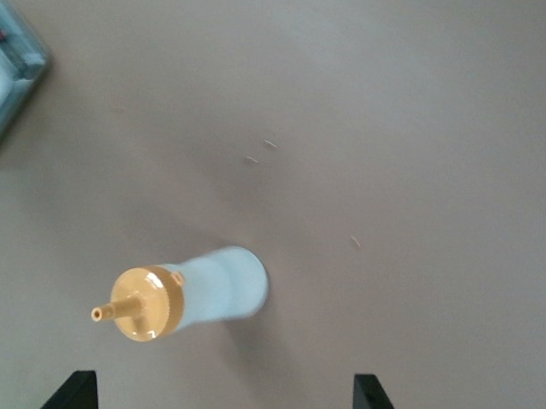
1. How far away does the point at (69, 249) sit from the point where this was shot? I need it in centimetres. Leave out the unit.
54.3
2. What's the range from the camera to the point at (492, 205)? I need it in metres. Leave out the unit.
0.364
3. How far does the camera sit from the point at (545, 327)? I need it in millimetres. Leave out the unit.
345
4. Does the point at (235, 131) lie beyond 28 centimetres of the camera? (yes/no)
yes
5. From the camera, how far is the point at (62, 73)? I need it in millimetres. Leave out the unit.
562
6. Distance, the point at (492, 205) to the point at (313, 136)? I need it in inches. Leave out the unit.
6.7
